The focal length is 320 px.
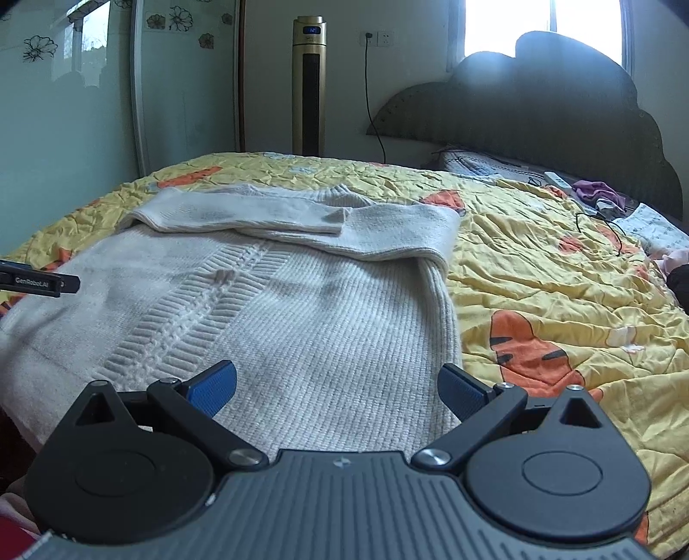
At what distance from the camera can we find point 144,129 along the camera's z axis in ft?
3.117

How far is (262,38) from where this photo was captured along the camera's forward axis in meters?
1.313

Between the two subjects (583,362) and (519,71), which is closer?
(583,362)

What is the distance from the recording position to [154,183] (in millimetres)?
629

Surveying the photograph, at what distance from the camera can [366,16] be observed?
1.159 metres

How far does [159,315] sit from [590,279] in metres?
0.545

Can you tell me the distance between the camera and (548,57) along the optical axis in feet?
3.331

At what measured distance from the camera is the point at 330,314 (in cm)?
27.1

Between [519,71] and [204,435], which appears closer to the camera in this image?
[204,435]

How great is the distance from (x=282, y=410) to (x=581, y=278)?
41.3cm

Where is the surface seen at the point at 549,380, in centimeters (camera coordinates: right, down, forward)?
(17.1, 7.5, 21.3)

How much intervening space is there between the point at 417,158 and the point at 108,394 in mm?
1636

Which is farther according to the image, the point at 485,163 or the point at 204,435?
the point at 485,163

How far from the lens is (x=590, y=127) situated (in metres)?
1.133

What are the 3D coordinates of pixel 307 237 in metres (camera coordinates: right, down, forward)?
(-0.038, -0.060, 0.378)

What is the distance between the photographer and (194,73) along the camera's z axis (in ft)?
3.638

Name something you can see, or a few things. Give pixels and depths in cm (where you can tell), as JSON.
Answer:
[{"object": "black cable", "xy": [620, 241]}, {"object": "remote", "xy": [558, 180], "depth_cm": 101.1}, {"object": "dark headboard", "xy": [538, 108], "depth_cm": 118.5}, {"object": "gold tower fan", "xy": [308, 86], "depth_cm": 103.8}, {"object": "folded sleeves", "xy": [259, 216], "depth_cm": 41.2}]

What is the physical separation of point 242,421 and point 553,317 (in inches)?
12.45
